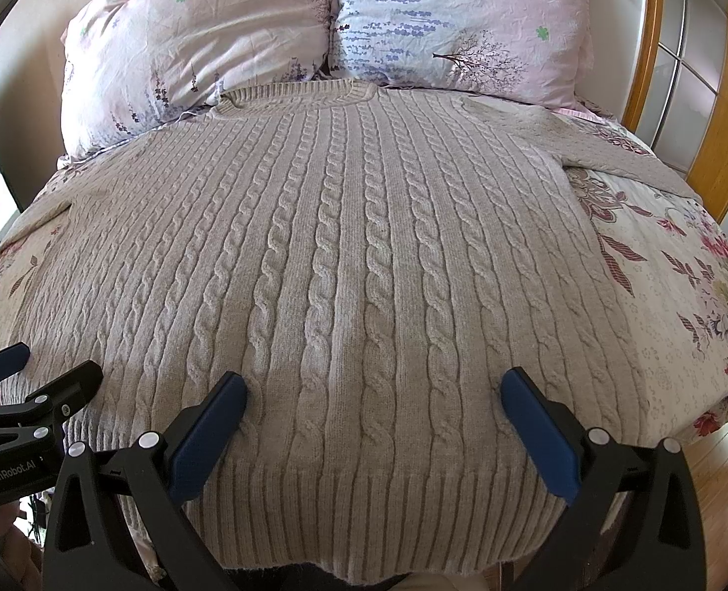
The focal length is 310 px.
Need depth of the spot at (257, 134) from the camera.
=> 0.266 m
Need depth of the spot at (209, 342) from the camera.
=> 0.122 m
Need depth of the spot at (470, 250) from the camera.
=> 0.150 m
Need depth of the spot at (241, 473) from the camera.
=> 0.091 m
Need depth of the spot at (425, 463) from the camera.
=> 0.094 m
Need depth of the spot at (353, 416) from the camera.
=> 0.105 m
